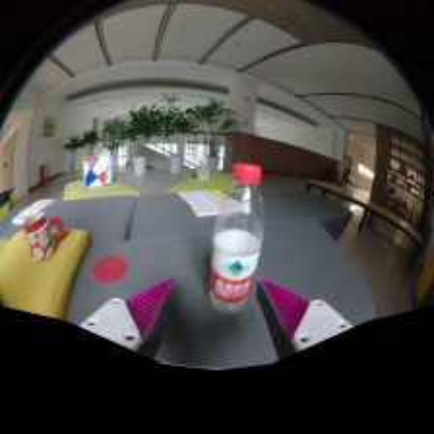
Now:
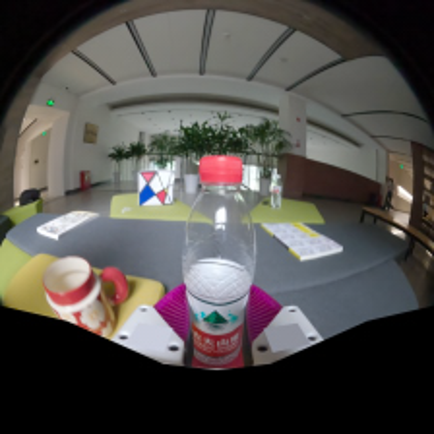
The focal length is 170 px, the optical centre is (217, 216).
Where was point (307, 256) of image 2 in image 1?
[204, 213]
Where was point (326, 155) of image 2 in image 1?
[279, 134]
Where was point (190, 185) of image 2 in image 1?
[139, 167]
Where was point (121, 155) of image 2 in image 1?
[76, 145]
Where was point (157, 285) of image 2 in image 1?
[82, 232]
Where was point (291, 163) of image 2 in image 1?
[238, 141]
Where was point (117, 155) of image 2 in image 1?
[72, 145]
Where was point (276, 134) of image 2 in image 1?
[222, 114]
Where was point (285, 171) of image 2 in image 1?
[232, 148]
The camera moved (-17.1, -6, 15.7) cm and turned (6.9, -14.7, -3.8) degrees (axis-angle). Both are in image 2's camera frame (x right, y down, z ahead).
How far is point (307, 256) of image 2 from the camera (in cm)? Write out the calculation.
Same point in image 1: (204, 213)
Lens distortion: too large to triangulate
Depth ~ 47.5 cm
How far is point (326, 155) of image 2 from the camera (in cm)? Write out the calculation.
Same point in image 1: (279, 134)
Lens distortion: too large to triangulate
Depth ~ 764.4 cm
